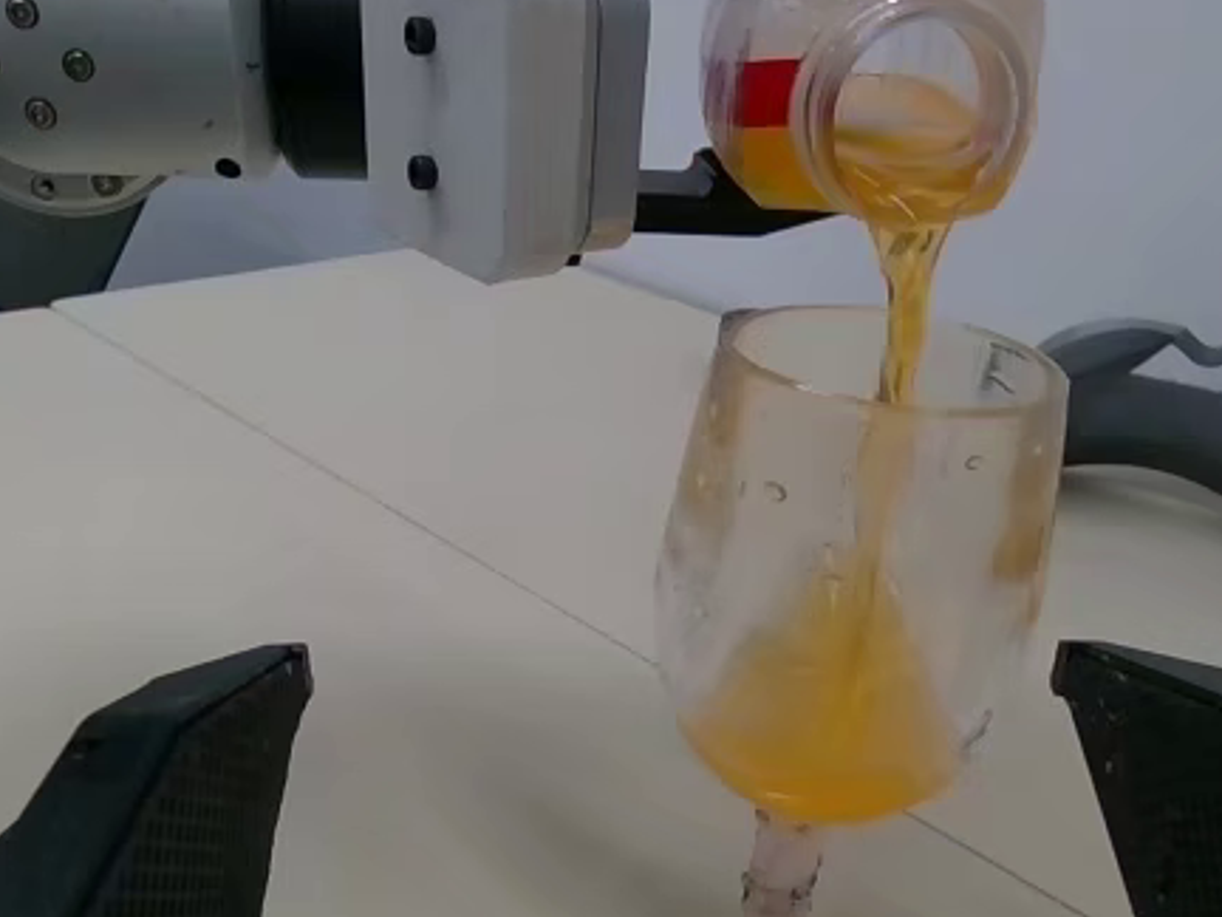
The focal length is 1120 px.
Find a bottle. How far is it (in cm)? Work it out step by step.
Pixel: (864, 91)
Edge pixels: (702, 99), (1033, 99)
Span in the image = 1033 - 702 = 331 px
Real span ≈ 4.9 cm
Depth = focal length * real span / span in the image = 1120 * 4.9 / 331 = 16.6 cm
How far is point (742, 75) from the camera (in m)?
0.167
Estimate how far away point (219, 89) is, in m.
0.212
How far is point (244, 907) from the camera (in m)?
0.084
